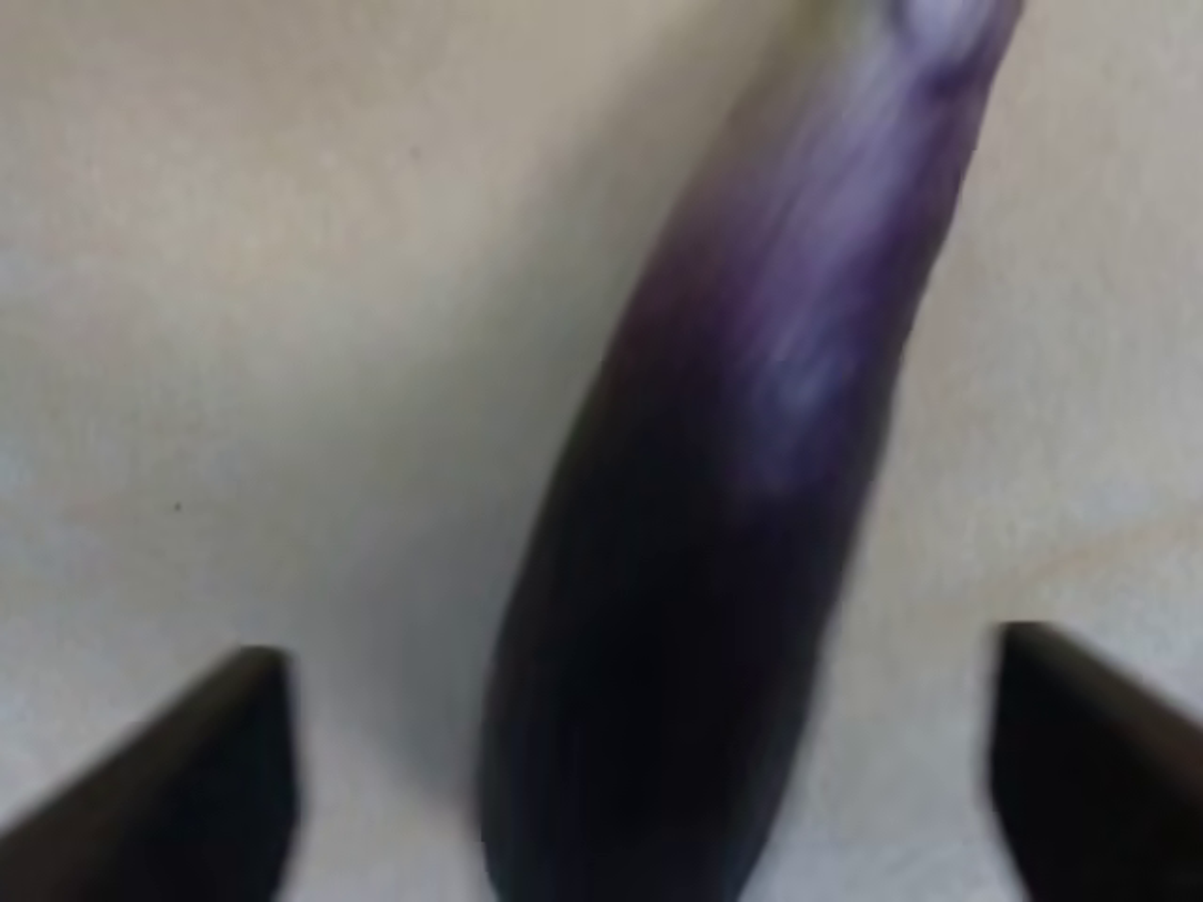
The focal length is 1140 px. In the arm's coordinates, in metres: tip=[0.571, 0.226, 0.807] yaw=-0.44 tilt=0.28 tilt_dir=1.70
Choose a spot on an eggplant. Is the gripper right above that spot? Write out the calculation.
Eggplant: at (604, 756)
Spot straight below the gripper: (663, 647)
Offset right in the image ≈ -0.008 m
Offset up in the image ≈ -0.015 m
Image right, in the arm's axes = (cos(yaw), sin(yaw)) = (cos(-0.44), sin(-0.44)) = (0.905, -0.426)
Image up, in the arm's axes = (-sin(yaw), cos(yaw)) = (0.426, 0.905)
Move = offset right × image right + offset up × image up = -0.008 × (0.905, -0.426) + (-0.015) × (0.426, 0.905) = (-0.014, -0.010) m
Goal = tip + move = (0.571, 0.226) + (-0.014, -0.010) = (0.557, 0.216) m
Length of the move = √((-0.014)² + (-0.010)²) = 0.017 m
Lined up (within 0.02 m)? 0.017 < 0.02, so yes
